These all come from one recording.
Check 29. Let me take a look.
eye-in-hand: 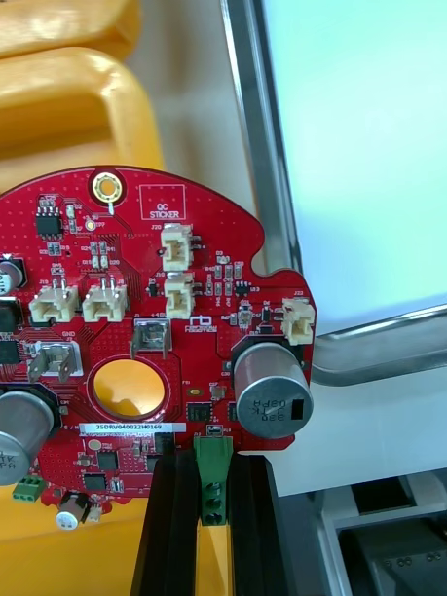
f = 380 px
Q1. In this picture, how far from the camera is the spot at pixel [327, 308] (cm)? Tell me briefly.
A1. 24.0cm, roughly.

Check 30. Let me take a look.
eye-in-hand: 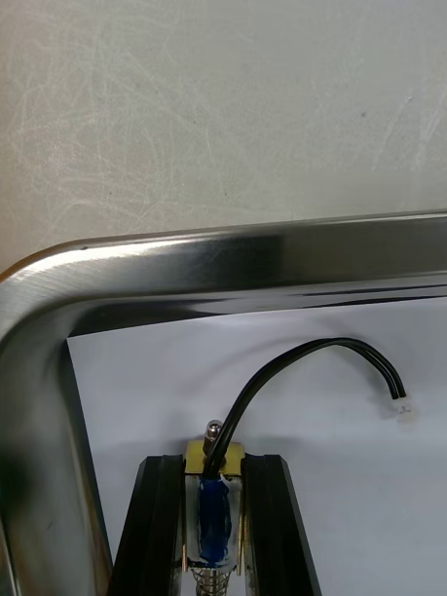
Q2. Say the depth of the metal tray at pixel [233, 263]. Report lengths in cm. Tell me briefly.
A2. 7.4cm, roughly.

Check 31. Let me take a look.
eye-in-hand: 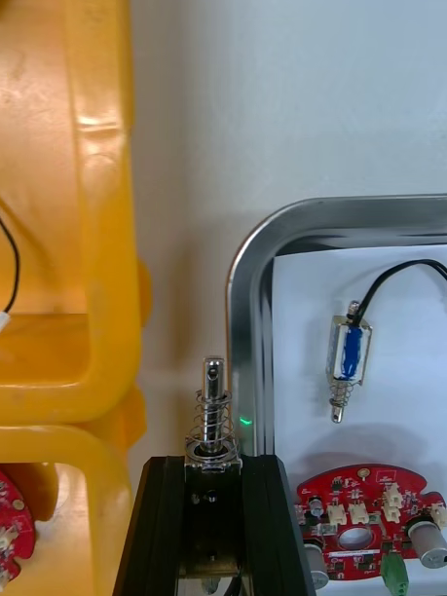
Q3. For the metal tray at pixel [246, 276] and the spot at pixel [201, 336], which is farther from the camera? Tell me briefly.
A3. Probably the spot at pixel [201, 336].

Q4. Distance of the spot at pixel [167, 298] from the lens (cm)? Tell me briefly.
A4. Looks like 18.7cm.

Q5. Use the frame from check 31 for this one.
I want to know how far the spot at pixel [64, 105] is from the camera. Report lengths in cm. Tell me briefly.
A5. The spot at pixel [64, 105] sits about 16.3cm away.

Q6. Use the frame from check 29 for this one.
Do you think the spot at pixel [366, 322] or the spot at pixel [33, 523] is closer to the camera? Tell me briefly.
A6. The spot at pixel [366, 322] sits closer.

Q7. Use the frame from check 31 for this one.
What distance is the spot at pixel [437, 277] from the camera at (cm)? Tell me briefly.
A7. The camera is 18.6cm from the spot at pixel [437, 277].

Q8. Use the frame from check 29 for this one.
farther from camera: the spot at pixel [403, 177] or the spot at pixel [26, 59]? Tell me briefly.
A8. I think the spot at pixel [403, 177].

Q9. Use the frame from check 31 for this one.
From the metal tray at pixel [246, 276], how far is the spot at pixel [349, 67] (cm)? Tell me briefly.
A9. Approximately 10.4cm.

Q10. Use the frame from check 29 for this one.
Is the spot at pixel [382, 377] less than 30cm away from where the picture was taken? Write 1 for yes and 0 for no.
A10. 1

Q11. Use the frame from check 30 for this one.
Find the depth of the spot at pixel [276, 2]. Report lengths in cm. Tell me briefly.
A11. It's 9.3cm away.

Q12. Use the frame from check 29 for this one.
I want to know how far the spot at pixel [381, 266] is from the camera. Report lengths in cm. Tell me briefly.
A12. I'd estimate 23.3cm.

